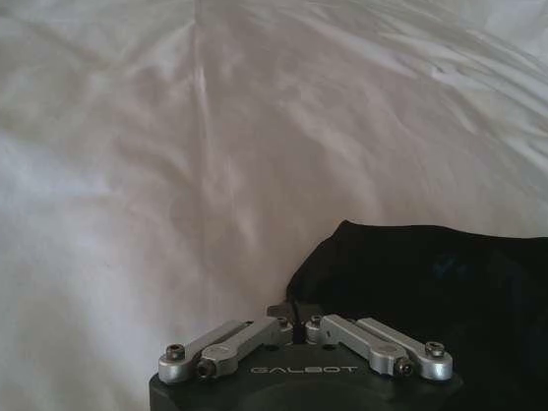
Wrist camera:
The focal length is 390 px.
Would you say the point at (405, 75) or the point at (523, 246) is farther from the camera? Reply in plain English.
The point at (405, 75) is further.
what is distance of the point at (128, 269) to the camera
Use metres. A rough figure will do. Reply in plain English.
That's 0.20m.
depth from camera for the point at (193, 120)
Use metres. A rough figure will do. Reply in plain English.
About 0.31m.
Measure how far the point at (128, 269) and the point at (193, 120) are from each other. Use metres. A rough figure will do. Reply in plain English.
roughly 0.15m
Find the distance between the point at (156, 106) and the camera. Use metres. A rough figure will do. Reply in plain English.
I'd estimate 0.32m.
What's the depth to the point at (317, 18)? Use metres. A rough figure will do. Reply in plain English.
That's 0.66m.
